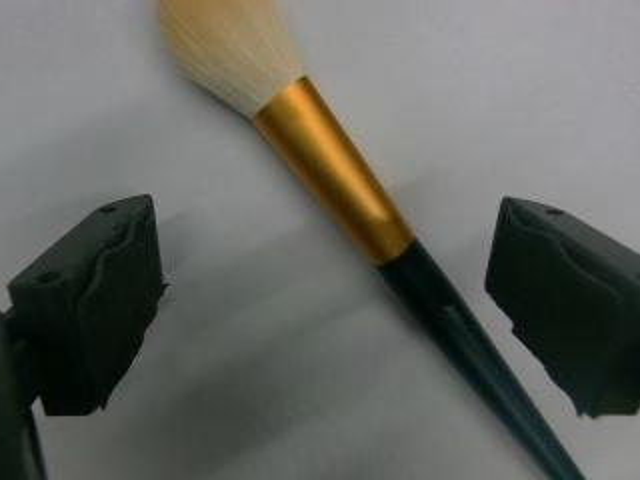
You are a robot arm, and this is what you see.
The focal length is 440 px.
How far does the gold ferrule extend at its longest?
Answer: 4.8 centimeters
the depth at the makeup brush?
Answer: 9.6 centimeters
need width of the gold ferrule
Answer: 1.4 centimeters
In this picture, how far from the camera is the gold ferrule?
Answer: 10.0 centimeters
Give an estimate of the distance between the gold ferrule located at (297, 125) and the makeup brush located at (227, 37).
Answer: 2.4 centimeters
